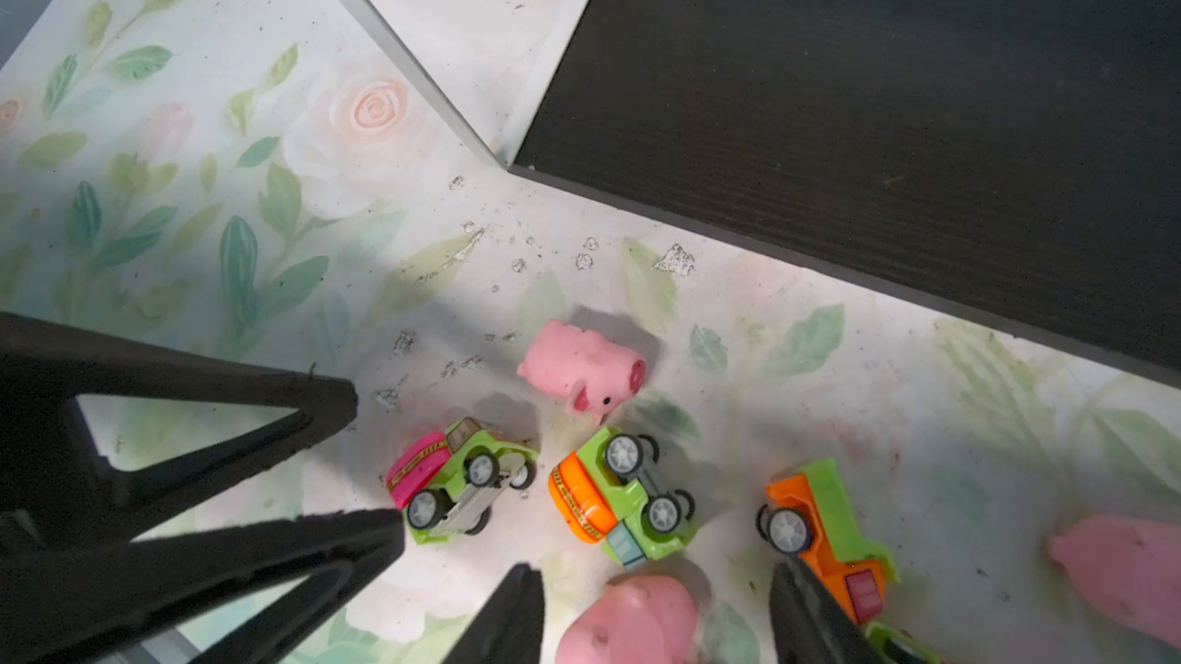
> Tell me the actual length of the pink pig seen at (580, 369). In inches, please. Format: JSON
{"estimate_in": 1.6}
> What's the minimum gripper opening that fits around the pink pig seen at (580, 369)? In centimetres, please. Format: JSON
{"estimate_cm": 2.5}
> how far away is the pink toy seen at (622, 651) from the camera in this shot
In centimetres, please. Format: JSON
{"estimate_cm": 14.5}
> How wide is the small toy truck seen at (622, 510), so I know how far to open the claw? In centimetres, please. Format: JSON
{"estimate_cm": 3.4}
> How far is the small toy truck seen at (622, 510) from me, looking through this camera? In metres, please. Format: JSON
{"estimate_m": 0.158}
